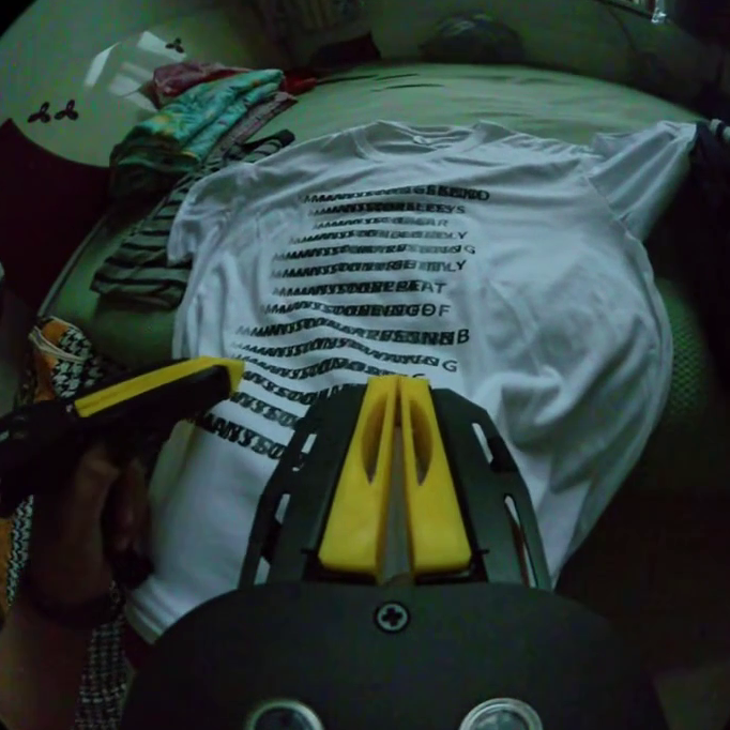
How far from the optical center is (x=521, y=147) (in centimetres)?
33.2

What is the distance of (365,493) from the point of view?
0.233 feet

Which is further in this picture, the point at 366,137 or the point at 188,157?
the point at 188,157

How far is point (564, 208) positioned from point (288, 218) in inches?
12.64

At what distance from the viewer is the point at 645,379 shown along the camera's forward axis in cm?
15.9

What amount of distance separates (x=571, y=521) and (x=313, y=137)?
0.696 m

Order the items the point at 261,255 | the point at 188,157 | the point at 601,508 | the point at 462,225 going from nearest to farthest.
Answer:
the point at 601,508, the point at 462,225, the point at 261,255, the point at 188,157

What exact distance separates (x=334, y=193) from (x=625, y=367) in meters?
0.369

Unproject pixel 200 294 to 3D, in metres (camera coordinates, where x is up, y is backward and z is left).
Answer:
(0.089, -0.345, 0.205)

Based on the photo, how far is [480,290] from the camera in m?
0.223

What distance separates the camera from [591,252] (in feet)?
0.693

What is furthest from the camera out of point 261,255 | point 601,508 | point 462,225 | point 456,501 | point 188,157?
point 188,157

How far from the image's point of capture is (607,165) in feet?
0.764

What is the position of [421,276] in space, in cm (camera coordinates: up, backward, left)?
(7.6, -25.0, -4.7)

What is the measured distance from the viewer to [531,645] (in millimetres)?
32

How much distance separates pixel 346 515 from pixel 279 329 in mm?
234

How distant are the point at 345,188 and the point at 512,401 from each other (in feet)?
1.074

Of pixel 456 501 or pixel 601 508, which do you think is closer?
pixel 456 501

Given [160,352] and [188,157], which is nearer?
[160,352]

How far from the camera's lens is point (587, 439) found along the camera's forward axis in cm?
17.3

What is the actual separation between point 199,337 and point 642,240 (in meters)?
0.466

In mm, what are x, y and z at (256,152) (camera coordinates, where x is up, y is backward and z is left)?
(364, -436, 195)

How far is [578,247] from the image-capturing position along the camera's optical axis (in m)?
0.218
